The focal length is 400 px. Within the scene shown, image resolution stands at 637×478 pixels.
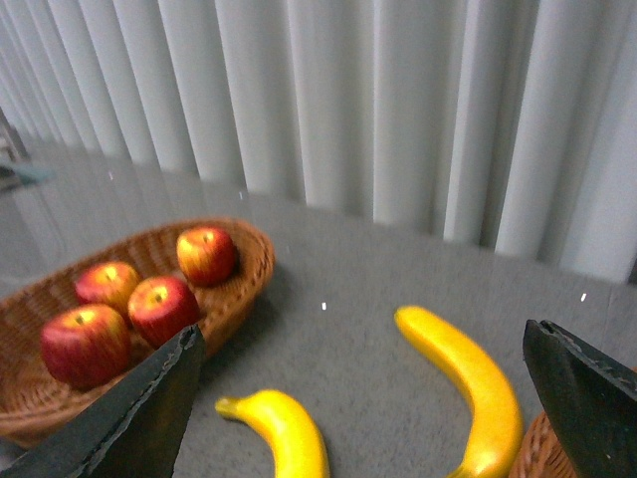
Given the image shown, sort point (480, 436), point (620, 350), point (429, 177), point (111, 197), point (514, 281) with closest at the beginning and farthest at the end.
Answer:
point (480, 436)
point (620, 350)
point (514, 281)
point (429, 177)
point (111, 197)

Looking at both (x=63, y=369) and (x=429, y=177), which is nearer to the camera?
(x=63, y=369)

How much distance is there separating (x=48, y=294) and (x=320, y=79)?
469 millimetres

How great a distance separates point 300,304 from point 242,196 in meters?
0.373

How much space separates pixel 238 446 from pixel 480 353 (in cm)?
23.2

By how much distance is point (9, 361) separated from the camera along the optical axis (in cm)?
40.6

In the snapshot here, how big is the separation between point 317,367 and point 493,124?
1.233ft

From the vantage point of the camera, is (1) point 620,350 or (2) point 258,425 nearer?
(2) point 258,425

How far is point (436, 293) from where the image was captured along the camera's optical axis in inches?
20.51

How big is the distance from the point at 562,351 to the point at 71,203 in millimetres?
1015

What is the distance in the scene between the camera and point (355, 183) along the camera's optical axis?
67.9cm

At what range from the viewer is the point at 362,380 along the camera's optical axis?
397 mm

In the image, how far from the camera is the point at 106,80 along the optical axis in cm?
89.2

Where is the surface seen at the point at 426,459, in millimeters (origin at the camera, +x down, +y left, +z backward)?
(174, -87, -317)

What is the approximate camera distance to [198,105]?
0.764 metres

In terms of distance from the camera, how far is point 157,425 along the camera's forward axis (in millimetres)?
77

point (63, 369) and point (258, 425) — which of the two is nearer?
point (258, 425)

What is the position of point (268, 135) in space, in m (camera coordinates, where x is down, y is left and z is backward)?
(-0.196, 0.092, -0.720)

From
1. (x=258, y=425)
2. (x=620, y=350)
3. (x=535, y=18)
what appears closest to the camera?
(x=258, y=425)

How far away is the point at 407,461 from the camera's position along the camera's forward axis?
317 mm

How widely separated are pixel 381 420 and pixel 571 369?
0.302 metres

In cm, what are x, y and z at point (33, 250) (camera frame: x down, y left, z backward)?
(1.2, 51.5, -70.8)

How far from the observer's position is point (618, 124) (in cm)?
43.1
